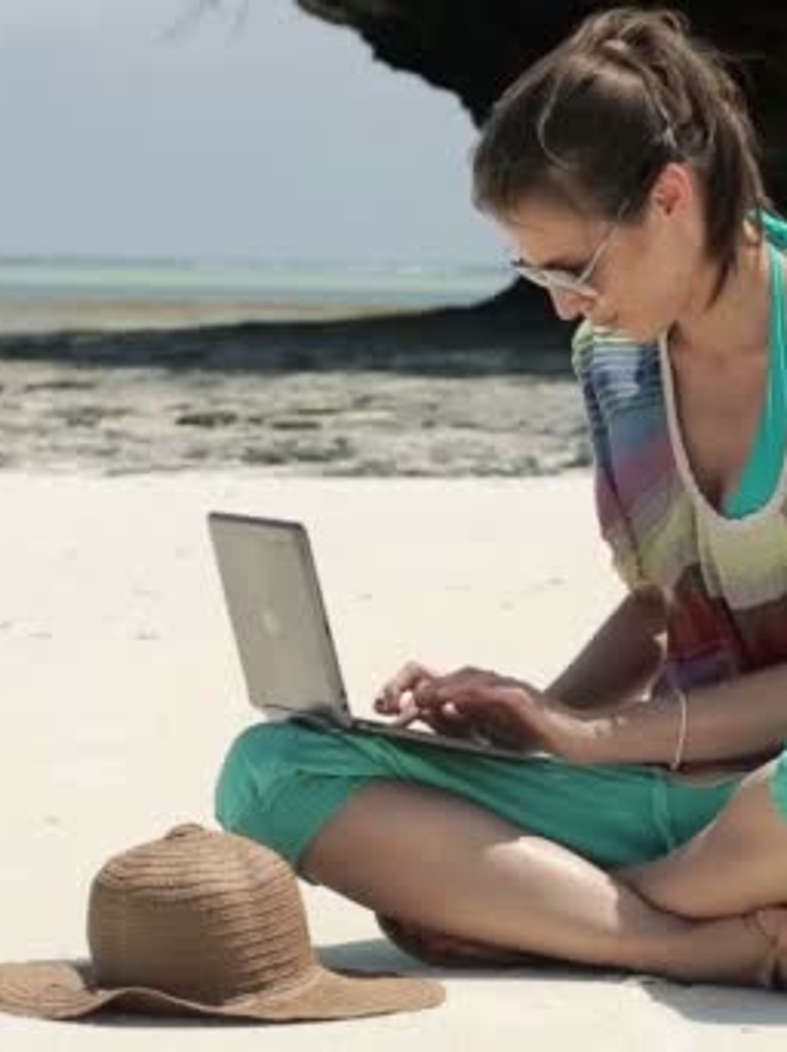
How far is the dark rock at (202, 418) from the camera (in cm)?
1263.3
